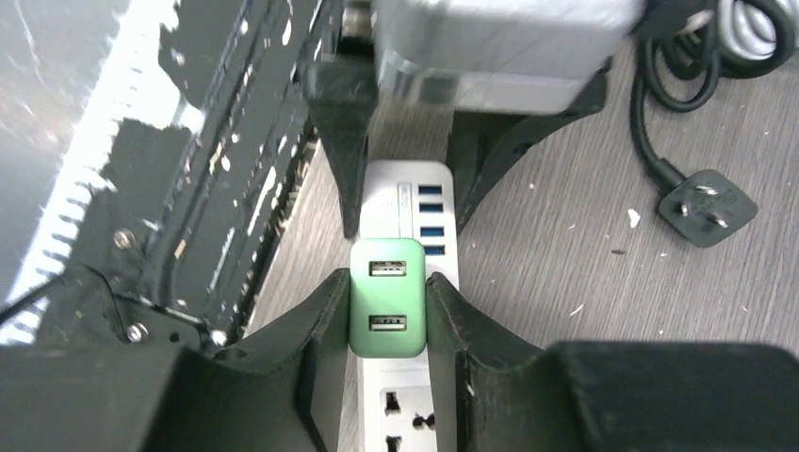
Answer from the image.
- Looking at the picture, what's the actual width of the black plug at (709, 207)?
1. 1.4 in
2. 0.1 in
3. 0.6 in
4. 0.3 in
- 1. 1.4 in
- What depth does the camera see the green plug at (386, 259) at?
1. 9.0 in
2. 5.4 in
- 2. 5.4 in
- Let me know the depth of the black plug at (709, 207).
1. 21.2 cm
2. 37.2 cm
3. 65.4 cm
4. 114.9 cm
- 1. 21.2 cm
